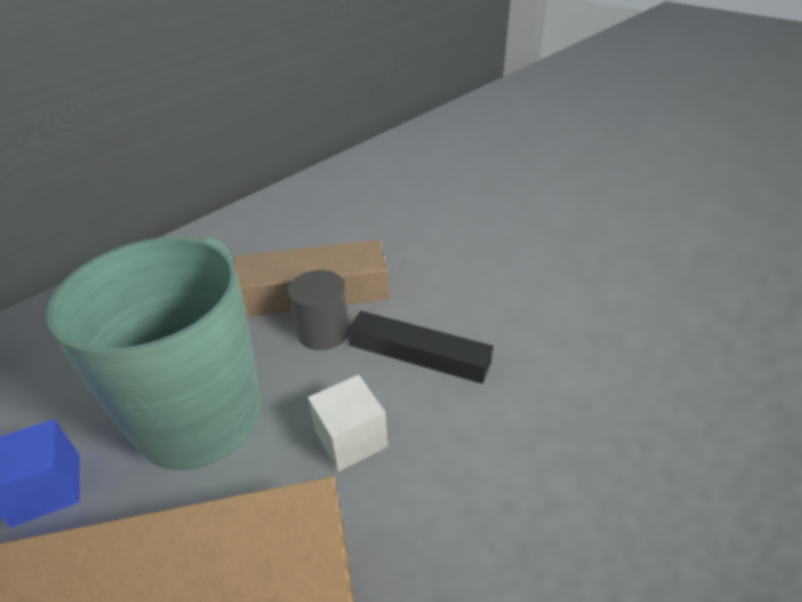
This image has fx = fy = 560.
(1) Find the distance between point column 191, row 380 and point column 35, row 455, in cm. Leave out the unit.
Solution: 9.1
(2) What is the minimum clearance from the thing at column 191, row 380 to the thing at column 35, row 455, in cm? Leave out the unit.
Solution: 2.5
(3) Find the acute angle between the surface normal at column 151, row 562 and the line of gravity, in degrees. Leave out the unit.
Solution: 0
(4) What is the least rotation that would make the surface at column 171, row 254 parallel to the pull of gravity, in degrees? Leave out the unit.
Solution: 1
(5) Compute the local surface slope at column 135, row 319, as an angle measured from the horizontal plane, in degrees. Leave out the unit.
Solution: 86
